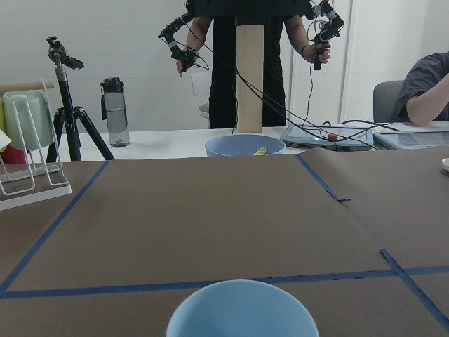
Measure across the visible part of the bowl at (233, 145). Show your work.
True span ≈ 19.8 cm
Edges: (205, 145), (285, 145)
Span in pixels = 285 - 205 = 80 px
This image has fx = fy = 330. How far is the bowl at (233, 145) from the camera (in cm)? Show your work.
Distance from the camera = focal length * true span / span in pixels = 330 * 19.8 / 80 = 81.7 cm
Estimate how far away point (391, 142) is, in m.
1.023
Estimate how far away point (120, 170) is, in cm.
62.6
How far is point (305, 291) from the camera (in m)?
0.313
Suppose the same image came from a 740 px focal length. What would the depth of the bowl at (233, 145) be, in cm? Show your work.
Distance from the camera = focal length * true span / span in pixels = 740 * 19.8 / 80 = 183.2 cm
